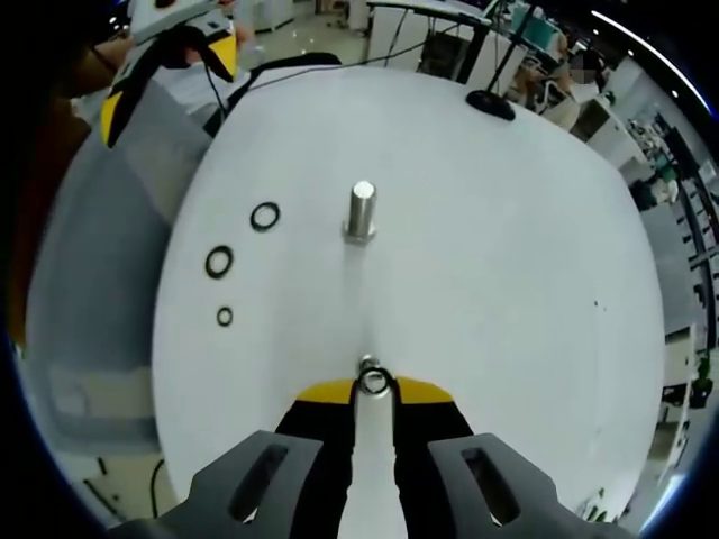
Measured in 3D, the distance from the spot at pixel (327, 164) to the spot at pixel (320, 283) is 0.140m.
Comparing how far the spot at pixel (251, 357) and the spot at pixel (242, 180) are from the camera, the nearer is the spot at pixel (251, 357).
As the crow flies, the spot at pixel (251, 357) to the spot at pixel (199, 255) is 0.120m.
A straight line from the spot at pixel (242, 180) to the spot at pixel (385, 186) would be 0.167m long.
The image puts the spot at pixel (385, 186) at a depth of 0.246m.
